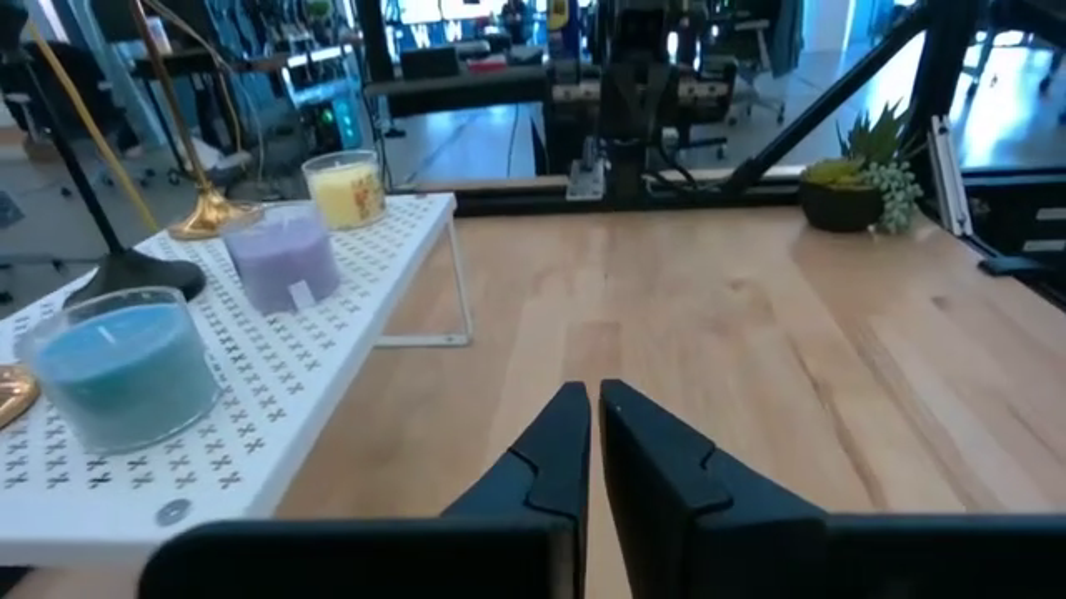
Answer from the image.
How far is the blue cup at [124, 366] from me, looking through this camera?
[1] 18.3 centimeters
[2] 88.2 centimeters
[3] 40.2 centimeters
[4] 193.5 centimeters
1
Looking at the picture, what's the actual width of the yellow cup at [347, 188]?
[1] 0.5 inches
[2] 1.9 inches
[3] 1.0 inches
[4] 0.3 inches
2
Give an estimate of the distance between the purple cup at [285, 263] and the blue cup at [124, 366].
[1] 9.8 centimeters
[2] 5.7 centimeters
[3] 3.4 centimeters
1
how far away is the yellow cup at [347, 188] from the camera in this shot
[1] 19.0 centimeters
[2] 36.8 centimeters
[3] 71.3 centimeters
2
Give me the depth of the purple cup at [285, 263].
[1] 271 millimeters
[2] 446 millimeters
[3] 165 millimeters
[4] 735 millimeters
1
